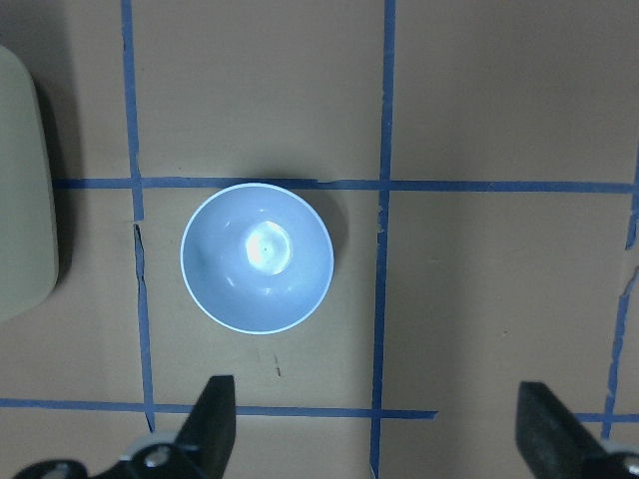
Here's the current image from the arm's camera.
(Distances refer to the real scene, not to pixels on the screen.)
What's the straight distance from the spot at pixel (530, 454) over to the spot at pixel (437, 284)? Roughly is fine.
0.33 m
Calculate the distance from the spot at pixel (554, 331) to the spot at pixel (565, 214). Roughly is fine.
0.12 m
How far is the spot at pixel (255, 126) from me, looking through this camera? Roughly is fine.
0.44 m
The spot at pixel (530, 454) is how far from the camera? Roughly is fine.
0.14 m
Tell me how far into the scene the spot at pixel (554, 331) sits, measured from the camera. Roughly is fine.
0.47 m
